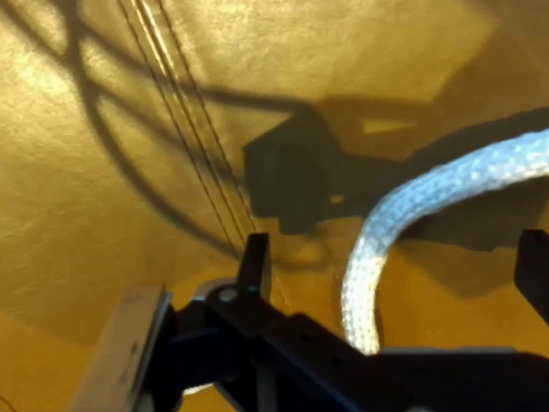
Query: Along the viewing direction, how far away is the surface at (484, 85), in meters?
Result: 0.143 m
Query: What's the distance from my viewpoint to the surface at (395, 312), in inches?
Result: 7.6 in
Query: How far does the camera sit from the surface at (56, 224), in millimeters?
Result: 180 mm
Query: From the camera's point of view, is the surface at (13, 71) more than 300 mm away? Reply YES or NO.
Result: NO
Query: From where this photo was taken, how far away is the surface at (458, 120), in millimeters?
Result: 149 mm
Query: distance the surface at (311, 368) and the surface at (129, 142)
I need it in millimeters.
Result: 110 mm
